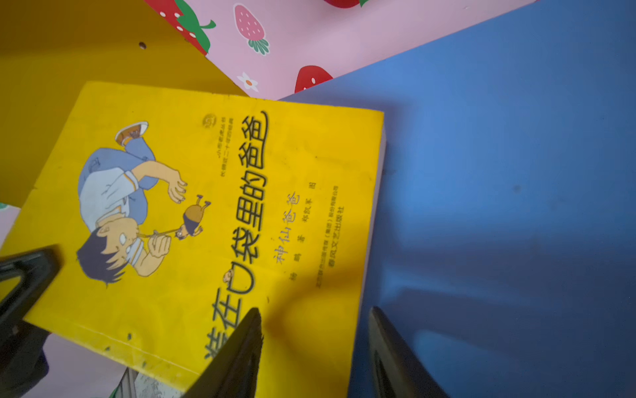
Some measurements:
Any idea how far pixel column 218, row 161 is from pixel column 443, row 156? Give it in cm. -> 12.1
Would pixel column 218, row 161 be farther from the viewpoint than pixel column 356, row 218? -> Yes
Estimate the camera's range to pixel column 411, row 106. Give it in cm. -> 13.6
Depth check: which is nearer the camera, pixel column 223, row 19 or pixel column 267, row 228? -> pixel column 267, row 228
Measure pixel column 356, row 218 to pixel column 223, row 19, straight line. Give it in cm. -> 53.0
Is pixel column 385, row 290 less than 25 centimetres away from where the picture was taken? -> Yes
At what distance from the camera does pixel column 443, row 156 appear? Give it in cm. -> 11.1
